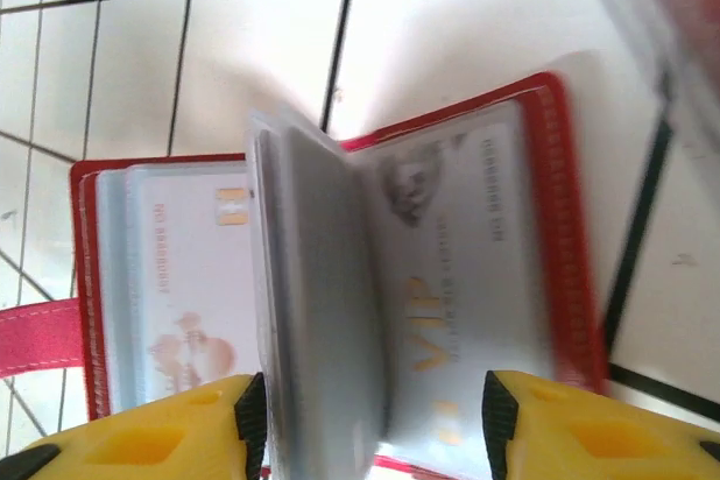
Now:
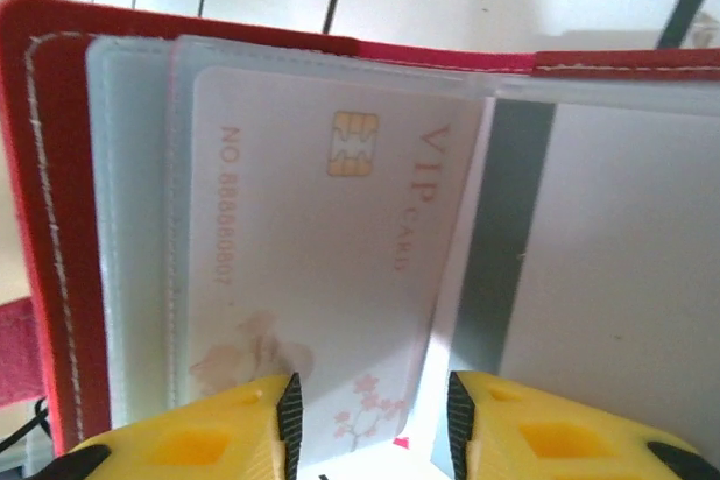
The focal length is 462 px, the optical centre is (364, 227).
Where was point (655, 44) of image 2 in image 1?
[323, 103]
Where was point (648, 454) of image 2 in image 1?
on the gripper
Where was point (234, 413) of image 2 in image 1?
on the gripper
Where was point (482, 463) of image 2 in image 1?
on the gripper
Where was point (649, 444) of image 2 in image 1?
on the gripper
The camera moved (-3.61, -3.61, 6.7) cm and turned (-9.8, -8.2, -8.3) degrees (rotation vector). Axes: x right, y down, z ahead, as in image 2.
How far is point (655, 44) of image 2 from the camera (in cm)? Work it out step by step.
In image 1: (323, 103)
Lens distortion: small
Without the rotation = (323, 103) rotated by (9.8, 8.2, 8.3) degrees = (414, 13)
Disparity in x = 414 − 655 = -241 px
Pixels from centre = 414 − 364 = 50 px
Depth = (focal length × move right − pixels from centre × move ahead) ÷ disparity = (462 × (-3.61) − 50 × 6.7) ÷ (-241) = (-1667.82 − 335) ÷ (-241) = -2002.82 ÷ (-241) = 8.3 cm
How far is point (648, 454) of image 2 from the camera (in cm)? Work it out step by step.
In image 1: it moves with the camera, so can't triangulate
Estimated depth ≈ 5.9 cm
